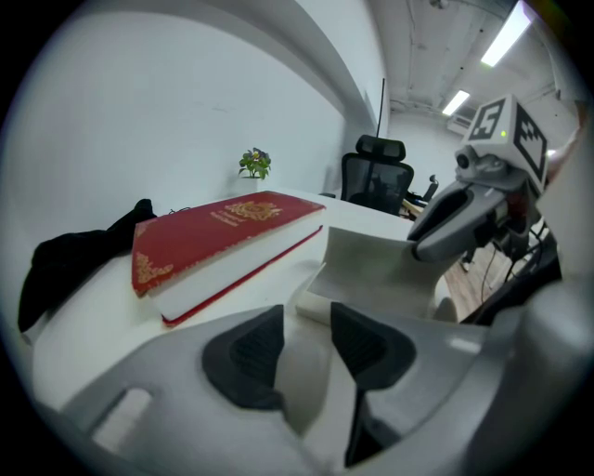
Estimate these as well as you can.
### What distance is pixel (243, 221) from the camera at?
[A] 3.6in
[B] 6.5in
B

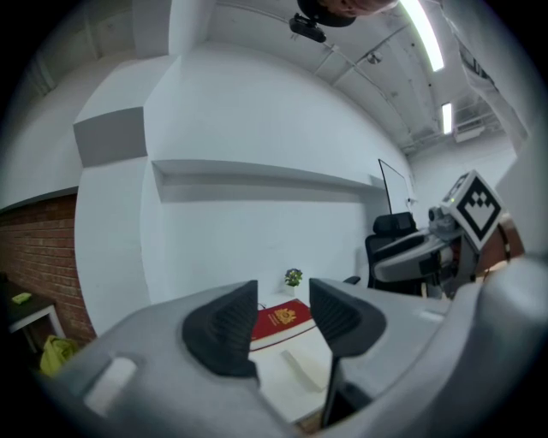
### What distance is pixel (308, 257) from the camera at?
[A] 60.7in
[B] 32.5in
B

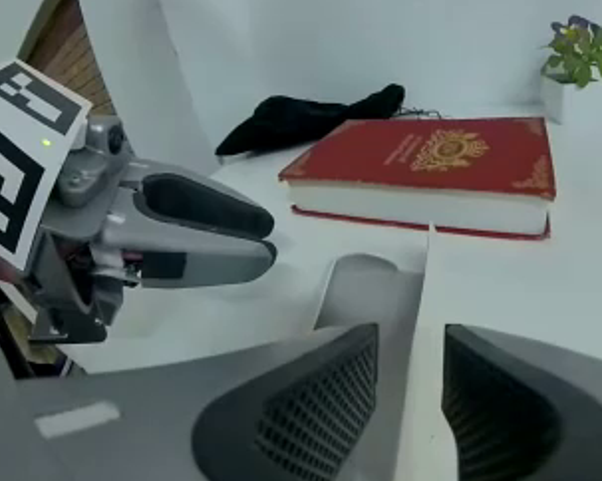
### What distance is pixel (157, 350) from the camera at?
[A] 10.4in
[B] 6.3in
A

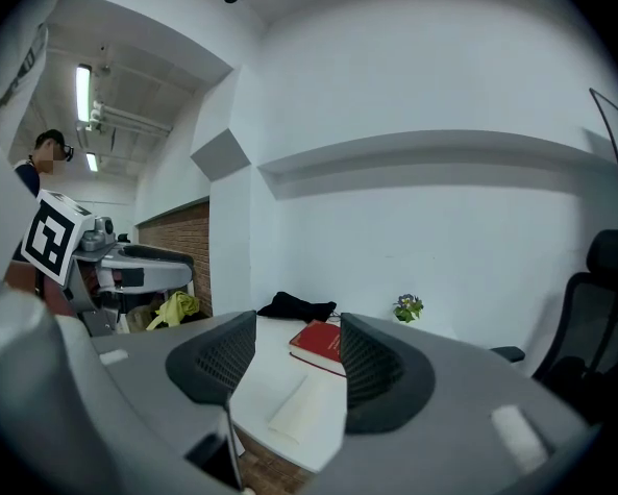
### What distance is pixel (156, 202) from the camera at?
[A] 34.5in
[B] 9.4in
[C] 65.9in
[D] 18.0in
C

